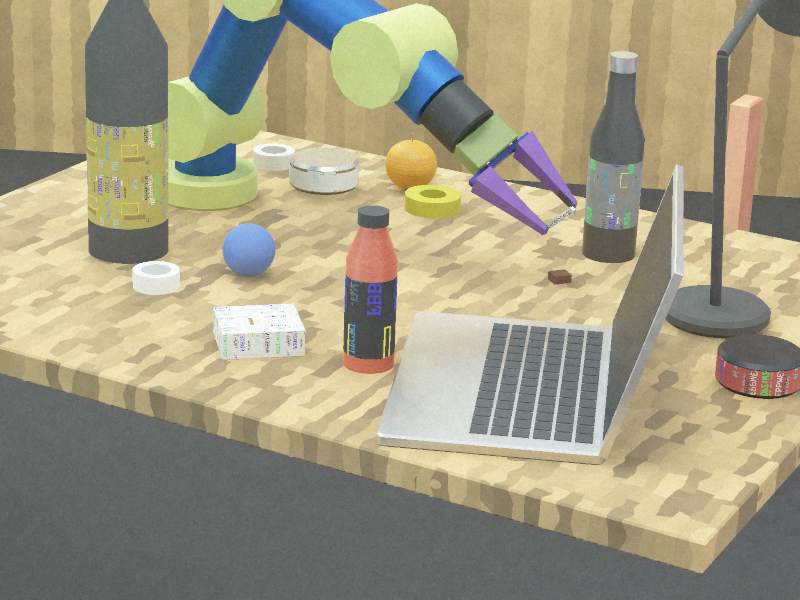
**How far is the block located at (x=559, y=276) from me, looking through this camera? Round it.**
around 2.3 meters

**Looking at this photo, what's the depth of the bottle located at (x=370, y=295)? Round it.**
around 2.0 meters

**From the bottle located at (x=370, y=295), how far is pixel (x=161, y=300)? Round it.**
around 0.3 meters

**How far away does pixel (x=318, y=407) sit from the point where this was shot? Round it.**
around 2.0 meters

